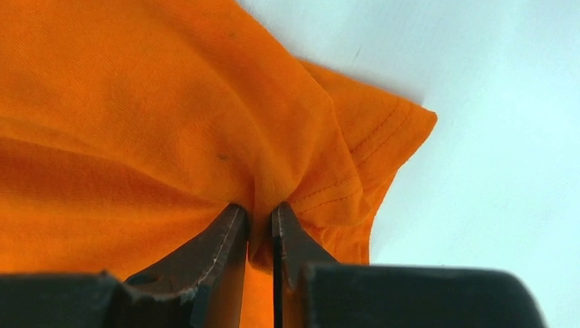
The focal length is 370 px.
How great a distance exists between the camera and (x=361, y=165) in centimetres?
16.5

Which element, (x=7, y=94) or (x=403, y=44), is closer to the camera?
(x=7, y=94)

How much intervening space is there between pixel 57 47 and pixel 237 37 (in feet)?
0.190

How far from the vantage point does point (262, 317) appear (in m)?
0.174

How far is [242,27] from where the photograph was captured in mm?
127

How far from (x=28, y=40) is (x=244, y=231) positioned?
0.096m

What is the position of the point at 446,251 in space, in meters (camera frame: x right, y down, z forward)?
(0.090, 0.051, 0.218)

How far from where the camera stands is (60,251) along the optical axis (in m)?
0.142

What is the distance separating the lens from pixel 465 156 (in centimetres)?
18.9

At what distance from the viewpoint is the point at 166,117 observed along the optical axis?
130 mm

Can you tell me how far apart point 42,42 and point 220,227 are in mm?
80

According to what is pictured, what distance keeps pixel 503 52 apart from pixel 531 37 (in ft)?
0.047

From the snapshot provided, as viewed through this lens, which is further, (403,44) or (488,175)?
(488,175)

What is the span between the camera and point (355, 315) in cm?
3.2

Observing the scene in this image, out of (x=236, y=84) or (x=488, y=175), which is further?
(x=488, y=175)

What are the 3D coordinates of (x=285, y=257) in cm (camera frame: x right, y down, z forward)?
(-0.1, 2.2, 8.7)

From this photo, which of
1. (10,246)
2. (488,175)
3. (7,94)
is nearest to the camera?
(7,94)

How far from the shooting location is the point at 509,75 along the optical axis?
17.5 cm

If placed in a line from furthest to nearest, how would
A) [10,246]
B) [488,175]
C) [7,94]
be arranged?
[488,175]
[10,246]
[7,94]

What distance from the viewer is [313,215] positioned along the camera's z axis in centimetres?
16.8

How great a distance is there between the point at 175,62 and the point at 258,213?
0.067 metres

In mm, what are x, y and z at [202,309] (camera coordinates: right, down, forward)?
(-16, 27, 67)

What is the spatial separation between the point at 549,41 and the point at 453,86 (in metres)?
0.050
